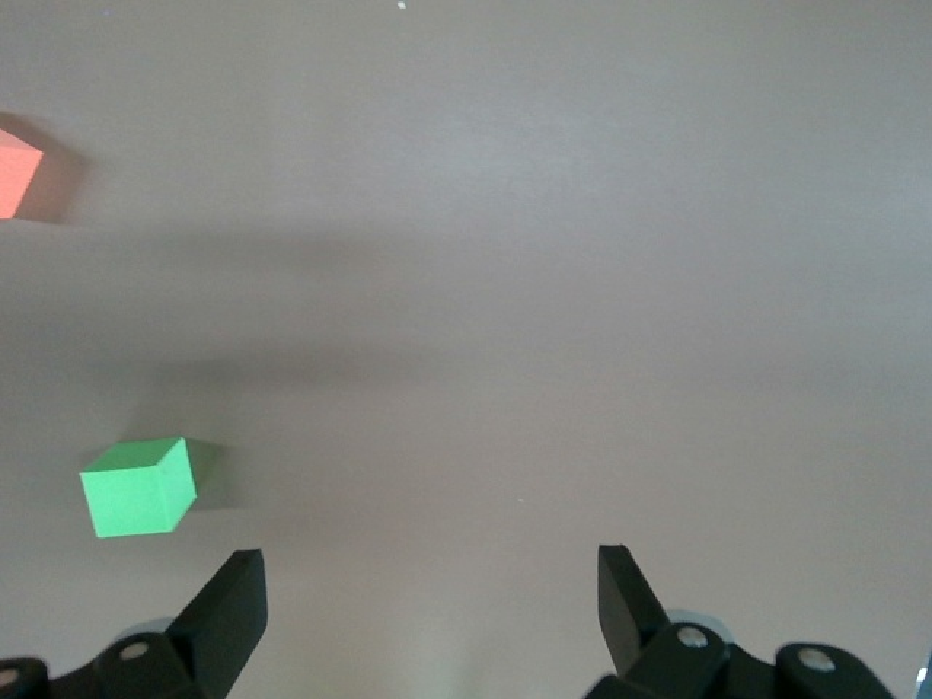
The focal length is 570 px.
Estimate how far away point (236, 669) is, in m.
0.128
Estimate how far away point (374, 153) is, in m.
0.464
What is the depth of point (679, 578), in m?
0.613
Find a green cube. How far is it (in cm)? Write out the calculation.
Position in the image: (139, 488)
Opposite edges: (134, 443), (143, 533)
Size in pixels = √((143 - 134)² + (533 - 443)²) = 90 px
Physical size ≈ 7.9 cm
Distance from the camera = focal length × physical size / size in pixels = 570 × 7.9 / 90 = 50.0 cm
